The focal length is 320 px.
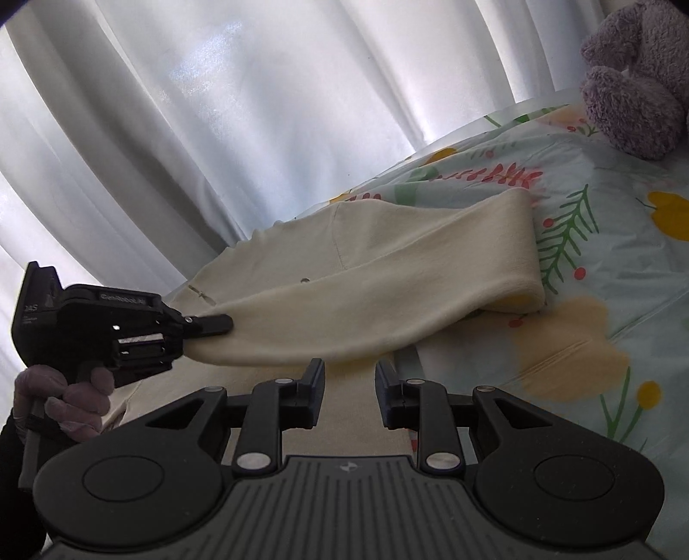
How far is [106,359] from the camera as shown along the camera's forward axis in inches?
7.18

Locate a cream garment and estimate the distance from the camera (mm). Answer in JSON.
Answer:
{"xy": [378, 297], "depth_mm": 231}

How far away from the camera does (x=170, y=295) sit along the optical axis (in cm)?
56.0

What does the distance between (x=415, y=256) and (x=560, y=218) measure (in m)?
0.124

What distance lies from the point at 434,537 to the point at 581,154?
0.328 meters

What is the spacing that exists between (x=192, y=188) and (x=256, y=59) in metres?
0.237

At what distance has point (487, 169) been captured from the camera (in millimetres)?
303

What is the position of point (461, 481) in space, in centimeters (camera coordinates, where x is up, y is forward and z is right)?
(-3.6, 5.1, 2.1)

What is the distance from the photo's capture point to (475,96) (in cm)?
39.7

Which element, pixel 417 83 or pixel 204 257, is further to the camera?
pixel 204 257

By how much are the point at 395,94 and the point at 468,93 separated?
0.112 m

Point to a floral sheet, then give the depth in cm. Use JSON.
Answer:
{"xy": [602, 301], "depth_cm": 15.4}

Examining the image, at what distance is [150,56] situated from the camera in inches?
12.24

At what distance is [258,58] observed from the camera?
35.5cm

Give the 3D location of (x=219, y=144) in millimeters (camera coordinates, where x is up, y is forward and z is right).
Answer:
(234, 437, -204)

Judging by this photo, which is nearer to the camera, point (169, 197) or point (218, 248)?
point (169, 197)

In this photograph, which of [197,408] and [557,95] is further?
[557,95]

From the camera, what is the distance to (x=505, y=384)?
0.538 feet

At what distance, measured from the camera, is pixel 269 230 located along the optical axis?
47.3 cm
